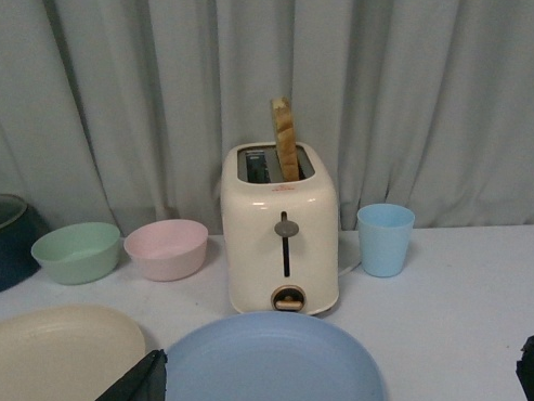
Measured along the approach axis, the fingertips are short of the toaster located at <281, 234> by 12.3 in.
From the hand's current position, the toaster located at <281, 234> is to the left.
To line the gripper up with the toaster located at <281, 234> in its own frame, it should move 0.7 in to the left and 5.1 in down.
